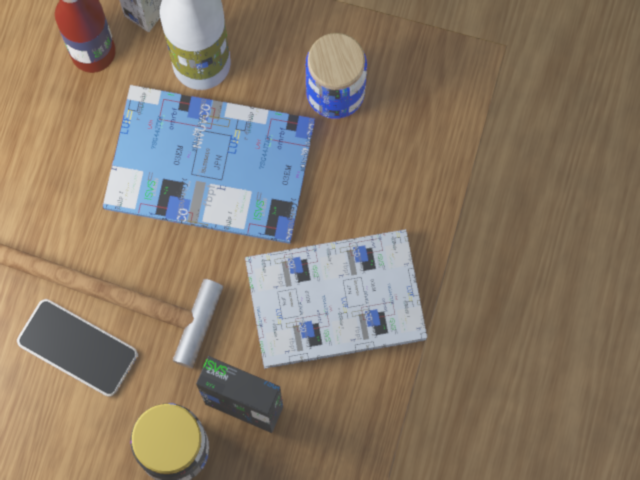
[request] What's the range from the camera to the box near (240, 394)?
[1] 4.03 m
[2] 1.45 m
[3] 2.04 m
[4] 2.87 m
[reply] [3] 2.04 m
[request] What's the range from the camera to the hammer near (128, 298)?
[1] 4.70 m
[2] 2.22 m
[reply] [2] 2.22 m
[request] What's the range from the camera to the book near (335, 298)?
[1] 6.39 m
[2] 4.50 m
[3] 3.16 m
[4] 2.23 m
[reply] [4] 2.23 m
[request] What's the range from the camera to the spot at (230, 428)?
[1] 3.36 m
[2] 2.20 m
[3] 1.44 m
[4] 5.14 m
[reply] [2] 2.20 m
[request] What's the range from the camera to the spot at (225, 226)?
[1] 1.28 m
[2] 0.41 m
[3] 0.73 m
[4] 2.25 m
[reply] [4] 2.25 m
